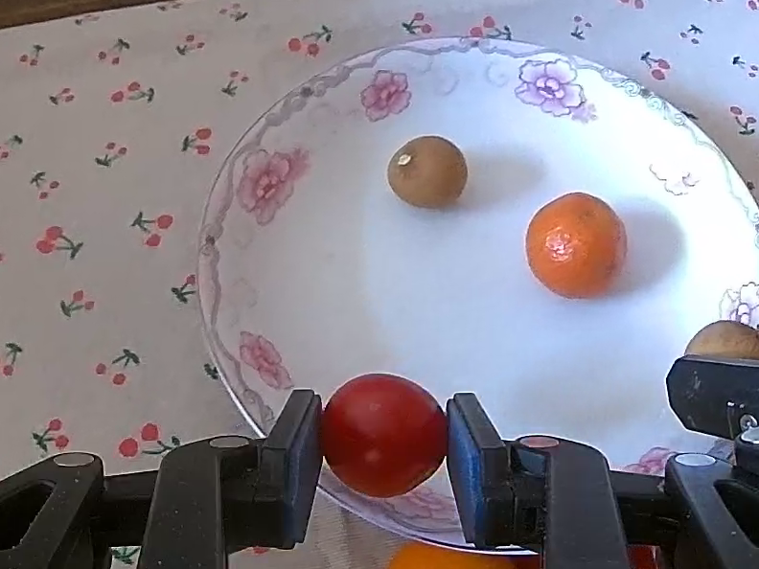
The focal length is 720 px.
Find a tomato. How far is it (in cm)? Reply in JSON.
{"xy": [382, 425], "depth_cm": 14.4}
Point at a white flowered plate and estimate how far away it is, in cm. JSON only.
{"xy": [324, 283], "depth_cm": 23.1}
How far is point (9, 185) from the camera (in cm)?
25.7
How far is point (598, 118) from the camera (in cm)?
26.1
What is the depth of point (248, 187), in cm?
22.7
